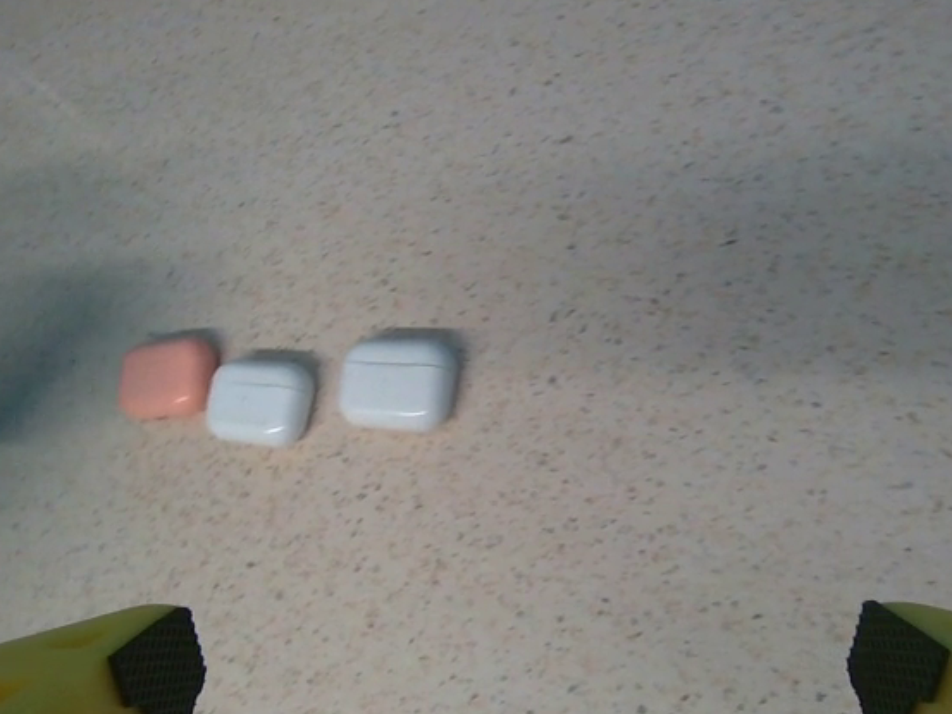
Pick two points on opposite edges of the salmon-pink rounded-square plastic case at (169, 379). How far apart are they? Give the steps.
Physical span ~ 4.5 cm
Opposite edges: (169, 338), (169, 417)
Span in pixels = 417 - 338 = 79 px
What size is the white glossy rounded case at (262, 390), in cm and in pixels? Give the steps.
Physical span ~ 4.5 cm
Opposite edges: (254, 445), (267, 358)
Span in pixels = sqrt((267 - 254)**2 + (445 - 358)**2) = 88 px
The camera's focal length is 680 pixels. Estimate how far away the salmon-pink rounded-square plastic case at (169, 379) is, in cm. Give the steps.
Distance = focal length * physical span / span in pixels = 680 * 4.5 / 79 = 38.7 cm
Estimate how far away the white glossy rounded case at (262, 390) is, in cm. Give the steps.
Distance = focal length * physical span / span in pixels = 680 * 4.5 / 88 = 34.8 cm
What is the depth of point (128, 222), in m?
0.439
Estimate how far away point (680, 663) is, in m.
0.268
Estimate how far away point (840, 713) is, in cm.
24.6
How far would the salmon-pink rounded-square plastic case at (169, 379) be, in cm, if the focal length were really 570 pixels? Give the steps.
Distance = focal length * physical span / span in pixels = 570 * 4.5 / 79 = 32.5 cm
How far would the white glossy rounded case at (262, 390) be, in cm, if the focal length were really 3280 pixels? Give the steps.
Distance = focal length * physical span / span in pixels = 3280 * 4.5 / 88 = 167.7 cm
